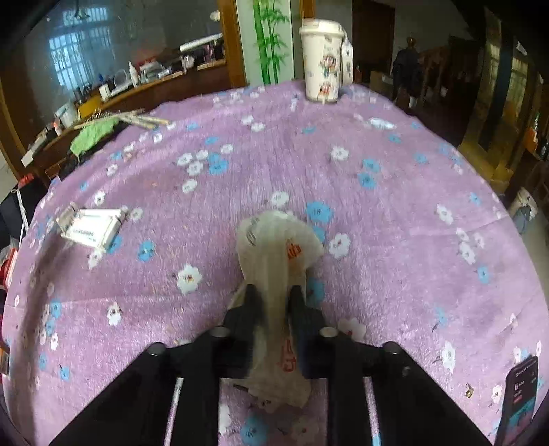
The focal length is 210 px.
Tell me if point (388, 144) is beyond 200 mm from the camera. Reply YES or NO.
YES

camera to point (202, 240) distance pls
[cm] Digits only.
18.0

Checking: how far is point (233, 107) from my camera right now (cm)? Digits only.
37.1

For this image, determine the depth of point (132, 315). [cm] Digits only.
13.8

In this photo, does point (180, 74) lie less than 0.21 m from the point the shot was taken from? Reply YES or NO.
NO

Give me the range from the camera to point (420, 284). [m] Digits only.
0.132

